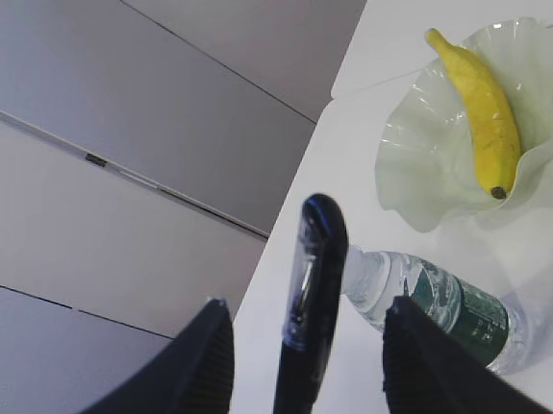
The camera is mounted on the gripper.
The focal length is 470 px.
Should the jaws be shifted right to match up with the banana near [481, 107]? Yes
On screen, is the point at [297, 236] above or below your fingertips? In the 2D image, the point at [297, 236] is above the fingertips.
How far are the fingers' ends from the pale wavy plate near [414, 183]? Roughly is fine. It's 41 cm.
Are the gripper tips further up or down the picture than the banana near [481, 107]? The gripper tips are further down in the picture.
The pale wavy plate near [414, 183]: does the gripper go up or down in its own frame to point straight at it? Move down.
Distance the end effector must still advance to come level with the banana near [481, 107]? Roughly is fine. Around 37 cm forward.
